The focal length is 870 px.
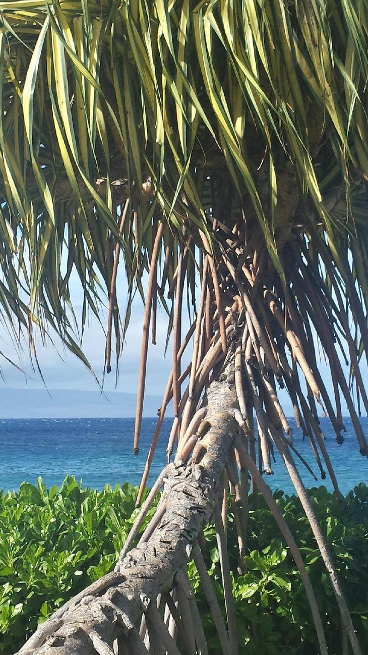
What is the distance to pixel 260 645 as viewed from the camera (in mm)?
4078

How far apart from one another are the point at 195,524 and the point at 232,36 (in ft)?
5.88

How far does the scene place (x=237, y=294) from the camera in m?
4.20

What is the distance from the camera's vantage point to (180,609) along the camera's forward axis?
3284 millimetres

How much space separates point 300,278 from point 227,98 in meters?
1.10

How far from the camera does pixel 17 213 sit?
437 cm

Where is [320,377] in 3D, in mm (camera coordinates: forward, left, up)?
(4190, -660, -240)

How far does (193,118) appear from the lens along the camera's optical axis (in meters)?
3.16

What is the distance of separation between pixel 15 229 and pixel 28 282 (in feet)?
1.17

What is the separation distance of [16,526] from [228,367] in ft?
4.60

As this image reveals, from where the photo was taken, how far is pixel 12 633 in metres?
3.99

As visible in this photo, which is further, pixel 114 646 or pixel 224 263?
pixel 224 263

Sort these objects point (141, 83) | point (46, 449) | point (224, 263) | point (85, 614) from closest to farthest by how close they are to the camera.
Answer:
point (85, 614), point (141, 83), point (224, 263), point (46, 449)

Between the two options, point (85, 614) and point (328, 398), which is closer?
point (85, 614)

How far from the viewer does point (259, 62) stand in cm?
347

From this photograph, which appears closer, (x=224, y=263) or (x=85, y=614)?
(x=85, y=614)

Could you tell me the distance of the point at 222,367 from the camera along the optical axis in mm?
4217

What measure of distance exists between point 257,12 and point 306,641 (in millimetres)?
2920

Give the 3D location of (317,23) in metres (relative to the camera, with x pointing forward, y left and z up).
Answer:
(3.12, -0.49, 1.12)

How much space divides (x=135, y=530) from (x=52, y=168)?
172 cm

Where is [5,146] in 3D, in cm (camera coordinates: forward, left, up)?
(330, 67, 68)

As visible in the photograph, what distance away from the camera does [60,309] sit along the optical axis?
4618mm

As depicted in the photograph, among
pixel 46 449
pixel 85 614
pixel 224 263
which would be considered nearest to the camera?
pixel 85 614
